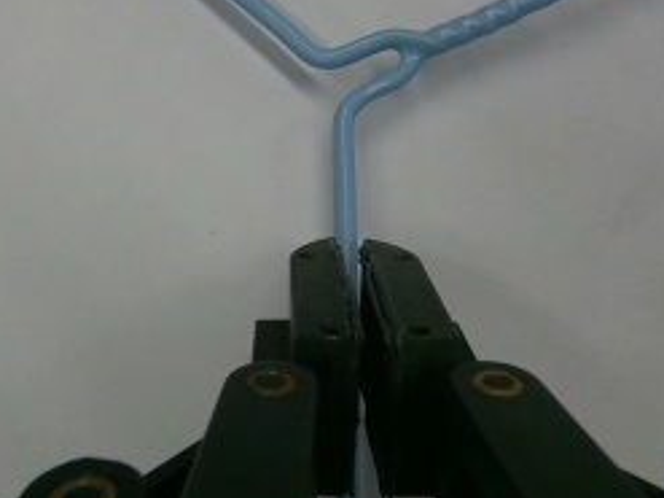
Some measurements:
| distance point (186, 55) to point (557, 90) (inches) | 3.2 |
| spatial distance point (294, 353) to point (579, 84) (inches) | 3.6 |
| proximity winner point (186, 55) vs point (388, 273) | point (388, 273) |
| point (348, 310) or point (557, 90) farther away | point (557, 90) |
